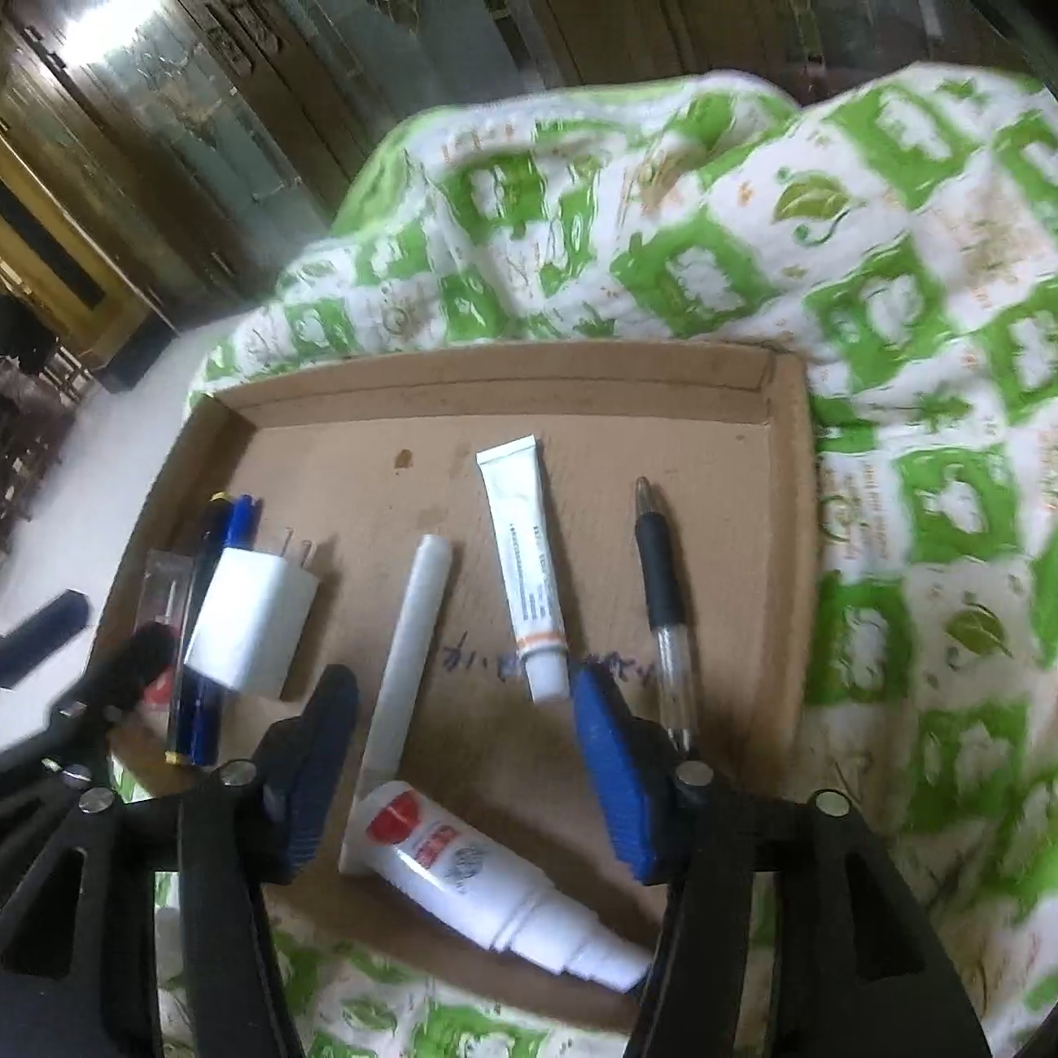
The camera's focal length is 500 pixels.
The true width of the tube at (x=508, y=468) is 0.7 inches.
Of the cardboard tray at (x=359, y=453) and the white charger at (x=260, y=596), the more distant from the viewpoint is the cardboard tray.
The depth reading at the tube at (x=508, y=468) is 7.5 inches.
